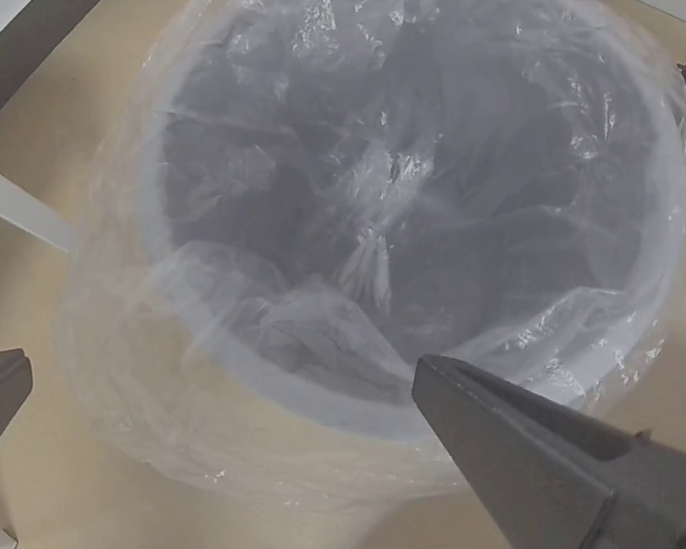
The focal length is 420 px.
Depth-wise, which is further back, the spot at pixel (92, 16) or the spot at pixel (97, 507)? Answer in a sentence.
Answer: The spot at pixel (92, 16) sits farther back.
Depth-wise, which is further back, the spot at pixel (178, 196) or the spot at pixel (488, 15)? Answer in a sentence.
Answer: The spot at pixel (488, 15) sits farther back.
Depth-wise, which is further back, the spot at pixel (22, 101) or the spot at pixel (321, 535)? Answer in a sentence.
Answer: The spot at pixel (22, 101) sits farther back.
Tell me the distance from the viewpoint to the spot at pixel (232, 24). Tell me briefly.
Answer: Roughly 0.175 meters.
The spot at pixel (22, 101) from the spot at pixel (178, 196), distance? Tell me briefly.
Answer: Approximately 0.567 meters.
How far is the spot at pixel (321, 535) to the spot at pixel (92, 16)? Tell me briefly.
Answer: ~0.766 meters
